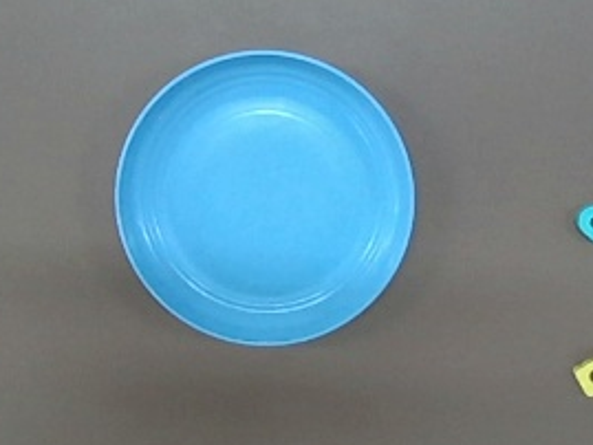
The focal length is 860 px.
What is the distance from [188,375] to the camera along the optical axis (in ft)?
2.00

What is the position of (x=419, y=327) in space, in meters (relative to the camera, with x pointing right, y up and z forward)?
(0.087, -0.074, 0.605)

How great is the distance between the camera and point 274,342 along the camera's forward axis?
1.899 ft

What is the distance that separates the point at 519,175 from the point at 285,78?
0.567ft

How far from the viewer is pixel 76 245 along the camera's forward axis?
1.944 ft

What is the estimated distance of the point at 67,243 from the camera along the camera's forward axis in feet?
1.94

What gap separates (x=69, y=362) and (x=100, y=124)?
172 millimetres

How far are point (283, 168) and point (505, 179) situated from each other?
15.3 cm

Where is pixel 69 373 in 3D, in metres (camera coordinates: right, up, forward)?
(-0.163, -0.108, 0.609)

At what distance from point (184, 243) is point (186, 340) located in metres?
0.07

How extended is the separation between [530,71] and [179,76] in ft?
0.76

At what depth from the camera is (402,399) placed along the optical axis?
614mm

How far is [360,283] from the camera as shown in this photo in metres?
0.58

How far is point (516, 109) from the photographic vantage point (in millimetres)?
578

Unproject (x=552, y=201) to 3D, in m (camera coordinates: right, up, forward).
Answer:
(0.176, 0.014, 0.590)

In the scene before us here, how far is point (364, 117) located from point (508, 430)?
252mm

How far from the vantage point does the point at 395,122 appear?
0.58 m

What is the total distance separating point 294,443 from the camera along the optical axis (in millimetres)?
620
